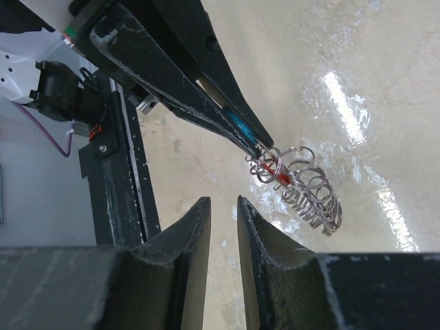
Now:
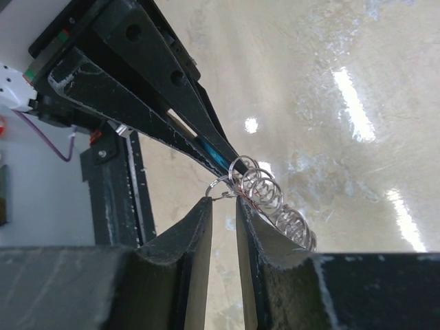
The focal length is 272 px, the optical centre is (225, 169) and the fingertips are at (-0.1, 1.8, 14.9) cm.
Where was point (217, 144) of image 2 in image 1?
[245, 113]
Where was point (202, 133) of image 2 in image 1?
[231, 101]
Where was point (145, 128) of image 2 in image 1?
[177, 94]
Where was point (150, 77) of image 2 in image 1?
[187, 40]
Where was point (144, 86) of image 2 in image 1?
[180, 51]
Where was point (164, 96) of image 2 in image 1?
[197, 62]
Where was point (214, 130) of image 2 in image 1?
[242, 99]
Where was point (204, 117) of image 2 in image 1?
[234, 85]
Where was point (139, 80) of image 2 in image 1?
[176, 44]
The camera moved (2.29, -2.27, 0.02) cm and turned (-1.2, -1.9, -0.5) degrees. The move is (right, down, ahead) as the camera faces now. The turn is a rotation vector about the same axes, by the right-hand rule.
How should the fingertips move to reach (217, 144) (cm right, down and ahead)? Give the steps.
Same point in image 1: (245, 113)
Lens distortion: small
Without the rotation = (245, 113) rotated by (1.2, 1.9, 0.5) degrees = (255, 107)
Disparity in x = 255 - 217 = 38 px
Pixels from centre = 255 - 225 = 30 px
Depth = (focal length × move right - pixels from centre × move ahead) / disparity = (272 × 2.29 - 30 × 0.02) / 38 = (622.88 - 0.6) / 38 = 622.28 / 38 = 16.4 cm
Right of the camera = (x - centre x) × depth / focal length = (217 - 225) × 16.4 / 272 = -0.5 cm
Down from the camera = (y - centre y) × depth / focal length = (144 - 169) × 16.4 / 272 = -1.5 cm
Offset = (right, down, depth) - fingertips = (-0.5, -1.5, 16.4) - (-0.1, 1.8, 14.9) = (-0.4, -3.3, 1.5) cm
Between the fingers? no
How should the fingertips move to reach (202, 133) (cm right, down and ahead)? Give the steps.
Same point in image 1: (231, 101)
Lens distortion: small
Without the rotation = (231, 101) rotated by (1.2, 1.9, 0.5) degrees = (241, 95)
Disparity in x = 241 - 202 = 39 px
Pixels from centre = 241 - 225 = 16 px
Depth = (focal length × move right - pixels from centre × move ahead) / disparity = (272 × 2.29 - 16 × 0.02) / 39 = (622.88 - 0.32) / 39 = 622.56 / 39 = 16.0 cm
Right of the camera = (x - centre x) × depth / focal length = (202 - 225) × 16.0 / 272 = -1.4 cm
Down from the camera = (y - centre y) × depth / focal length = (133 - 169) × 16.0 / 272 = -2.1 cm
Offset = (right, down, depth) - fingertips = (-1.4, -2.1, 16.0) - (-0.1, 1.8, 14.9) = (-1.3, -3.9, 1.1) cm
Between the fingers? no
